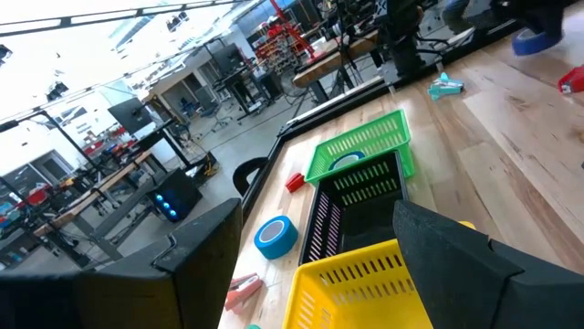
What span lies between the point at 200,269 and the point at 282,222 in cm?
36.3

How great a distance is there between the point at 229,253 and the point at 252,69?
4551mm

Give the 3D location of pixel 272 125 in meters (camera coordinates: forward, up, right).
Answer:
(4.018, 0.562, -0.298)

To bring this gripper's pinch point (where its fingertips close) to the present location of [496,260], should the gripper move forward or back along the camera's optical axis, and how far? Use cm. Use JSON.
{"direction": "back", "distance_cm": 4.7}

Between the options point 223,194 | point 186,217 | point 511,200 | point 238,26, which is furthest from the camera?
point 238,26

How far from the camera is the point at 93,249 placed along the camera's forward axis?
3382 mm

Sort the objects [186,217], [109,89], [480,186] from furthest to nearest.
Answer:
1. [109,89]
2. [186,217]
3. [480,186]

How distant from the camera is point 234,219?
0.305ft

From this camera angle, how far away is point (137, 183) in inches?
139.49

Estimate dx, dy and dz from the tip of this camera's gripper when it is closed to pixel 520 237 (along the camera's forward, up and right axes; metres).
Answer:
(0.137, -0.040, 0.181)

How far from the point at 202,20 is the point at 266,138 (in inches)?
87.47

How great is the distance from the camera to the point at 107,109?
3.694 metres

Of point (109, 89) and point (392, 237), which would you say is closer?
point (392, 237)

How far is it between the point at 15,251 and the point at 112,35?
2.890m

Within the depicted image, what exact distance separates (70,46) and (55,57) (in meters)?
0.231

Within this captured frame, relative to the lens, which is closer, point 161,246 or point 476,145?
point 161,246

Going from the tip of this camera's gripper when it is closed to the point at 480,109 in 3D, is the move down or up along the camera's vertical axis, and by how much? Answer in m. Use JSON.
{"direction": "up", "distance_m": 0.106}

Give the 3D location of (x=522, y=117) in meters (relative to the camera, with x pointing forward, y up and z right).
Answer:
(0.371, 0.063, 0.290)

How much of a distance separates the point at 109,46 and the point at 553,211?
4.907 m

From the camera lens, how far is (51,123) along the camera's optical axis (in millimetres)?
3377

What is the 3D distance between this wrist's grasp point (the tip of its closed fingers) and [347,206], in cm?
31.0

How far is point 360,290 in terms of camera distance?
10.56 inches

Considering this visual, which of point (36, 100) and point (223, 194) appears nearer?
point (223, 194)

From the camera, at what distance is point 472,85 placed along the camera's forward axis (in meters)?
0.514

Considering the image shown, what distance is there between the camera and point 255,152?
3574 millimetres

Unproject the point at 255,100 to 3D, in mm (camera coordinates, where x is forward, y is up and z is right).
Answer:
(4624, 1048, -615)

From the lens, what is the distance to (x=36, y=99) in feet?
11.534
